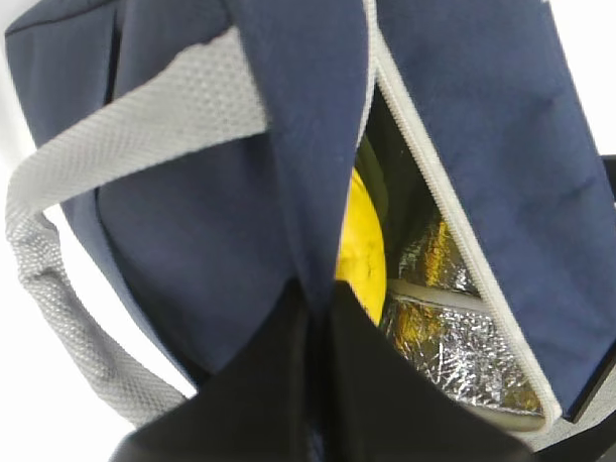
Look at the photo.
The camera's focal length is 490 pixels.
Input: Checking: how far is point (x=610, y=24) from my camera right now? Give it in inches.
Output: 16.8 inches.
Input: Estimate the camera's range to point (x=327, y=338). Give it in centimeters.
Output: 9.9 centimeters.
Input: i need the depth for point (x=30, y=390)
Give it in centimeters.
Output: 30.9 centimeters.
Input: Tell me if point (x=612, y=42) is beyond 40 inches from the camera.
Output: No.
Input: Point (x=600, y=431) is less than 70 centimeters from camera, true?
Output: Yes.
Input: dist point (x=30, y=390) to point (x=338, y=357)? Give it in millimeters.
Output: 294 millimeters.
